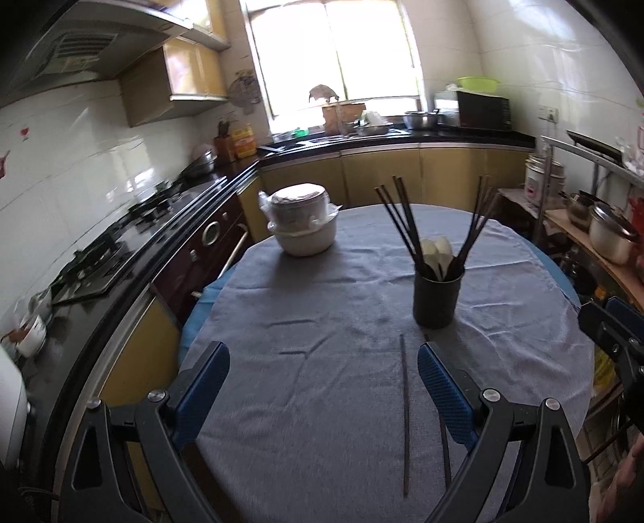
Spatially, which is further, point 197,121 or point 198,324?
point 197,121

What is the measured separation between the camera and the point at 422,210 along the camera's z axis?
729 millimetres

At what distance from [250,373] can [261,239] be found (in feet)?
2.671

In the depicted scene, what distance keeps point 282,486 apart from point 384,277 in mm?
424

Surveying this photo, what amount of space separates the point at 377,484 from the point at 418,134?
4.848 feet

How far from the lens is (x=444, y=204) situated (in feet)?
4.181

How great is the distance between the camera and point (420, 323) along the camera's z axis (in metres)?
0.387

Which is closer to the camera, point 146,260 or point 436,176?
point 146,260

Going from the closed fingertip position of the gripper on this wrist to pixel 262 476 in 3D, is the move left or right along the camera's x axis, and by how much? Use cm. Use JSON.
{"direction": "left", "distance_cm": 7.6}

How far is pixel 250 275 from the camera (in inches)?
23.99

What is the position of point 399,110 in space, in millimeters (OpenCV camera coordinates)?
(585, -1249, 1486)

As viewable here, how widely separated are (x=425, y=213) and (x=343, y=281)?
40.0 cm

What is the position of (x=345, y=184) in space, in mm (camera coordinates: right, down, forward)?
(125, -484, 1244)

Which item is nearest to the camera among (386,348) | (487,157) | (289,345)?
(386,348)

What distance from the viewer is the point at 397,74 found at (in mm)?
1309

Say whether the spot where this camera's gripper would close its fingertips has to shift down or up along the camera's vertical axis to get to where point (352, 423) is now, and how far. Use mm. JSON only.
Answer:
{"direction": "down", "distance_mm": 159}

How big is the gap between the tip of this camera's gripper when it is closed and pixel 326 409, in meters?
0.230

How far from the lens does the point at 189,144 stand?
139.7 cm

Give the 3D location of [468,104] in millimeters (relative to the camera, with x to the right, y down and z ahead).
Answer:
(890, -1044, 1029)

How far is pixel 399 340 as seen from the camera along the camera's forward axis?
0.375 m

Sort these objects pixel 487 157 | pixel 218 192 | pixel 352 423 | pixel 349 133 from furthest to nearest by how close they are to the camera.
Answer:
pixel 349 133 → pixel 487 157 → pixel 218 192 → pixel 352 423

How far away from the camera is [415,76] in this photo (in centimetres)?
129.6

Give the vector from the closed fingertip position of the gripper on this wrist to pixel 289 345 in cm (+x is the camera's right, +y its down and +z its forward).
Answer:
(-5.5, 8.4, 28.2)

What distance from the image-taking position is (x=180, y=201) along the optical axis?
2.537 ft

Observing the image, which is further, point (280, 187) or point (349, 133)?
point (349, 133)

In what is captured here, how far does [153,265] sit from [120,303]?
0.418 ft

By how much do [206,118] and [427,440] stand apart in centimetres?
209.1
